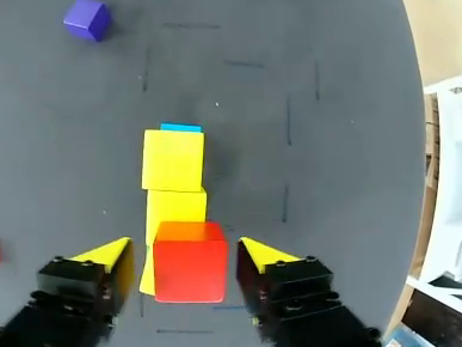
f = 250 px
Input: Would the purple cube at pixel (86,20) survive a crop that discards the right half of the image?
A) no
B) yes
Output: B)
Input: If I nudge the yellow cube at pixel (171,152) closer to the purple cube at pixel (86,20), which way does it travel in the photo, left or right?
A) right
B) left
Output: B)
Input: Starting at the camera, which would the arm touch after the shorter straight move, the yellow cube at pixel (171,152) or the purple cube at pixel (86,20)?
A) the purple cube
B) the yellow cube
Output: B)
Input: Turn the image a quarter turn counterclockwise. Which of the purple cube at pixel (86,20) or the red cube at pixel (190,251) would then be further right?
A) the red cube
B) the purple cube
Output: A)
Input: Using a heat-style depth colormap where near is light and far is dark, would the purple cube at pixel (86,20) or the yellow cube at pixel (171,152) be the lighter patch? Select the yellow cube at pixel (171,152) or the purple cube at pixel (86,20).
A) the purple cube
B) the yellow cube
Output: B)
